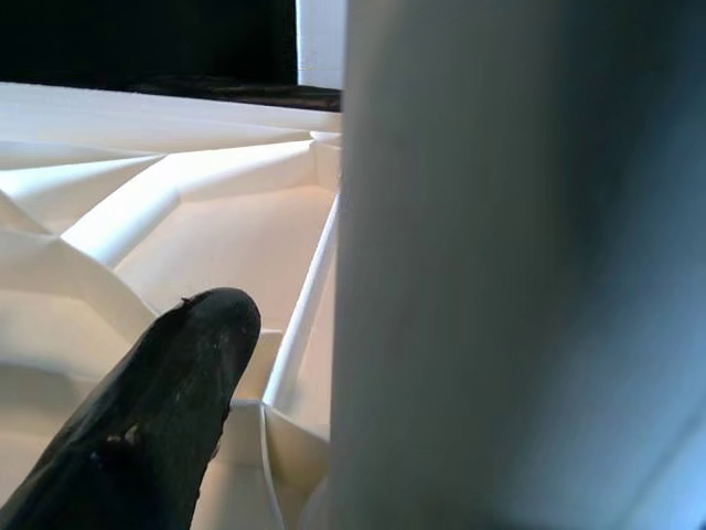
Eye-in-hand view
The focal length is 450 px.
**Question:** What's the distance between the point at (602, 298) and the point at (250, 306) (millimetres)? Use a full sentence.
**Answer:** The straight-line distance between the point at (602, 298) and the point at (250, 306) is 71 millimeters.

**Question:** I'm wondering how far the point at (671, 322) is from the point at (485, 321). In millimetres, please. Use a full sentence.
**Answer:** A straight line from the point at (485, 321) to the point at (671, 322) would be 50 millimeters long.

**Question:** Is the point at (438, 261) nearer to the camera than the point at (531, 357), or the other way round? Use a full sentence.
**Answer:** Measured from the camera, the closer of the point at (531, 357) and the point at (438, 261) is the point at (438, 261).

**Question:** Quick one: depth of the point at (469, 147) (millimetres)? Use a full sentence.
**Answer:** By my estimate, the point at (469, 147) is 62 millimeters from the camera.

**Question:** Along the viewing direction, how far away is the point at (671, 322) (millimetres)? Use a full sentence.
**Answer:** The point at (671, 322) appears at a camera distance of 86 millimeters.

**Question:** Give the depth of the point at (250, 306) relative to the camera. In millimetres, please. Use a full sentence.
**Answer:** The distance between the lens and the point at (250, 306) is 103 millimeters.

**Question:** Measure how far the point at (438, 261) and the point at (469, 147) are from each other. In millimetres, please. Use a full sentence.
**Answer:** Going straight from the point at (438, 261) to the point at (469, 147) covers 17 millimeters.

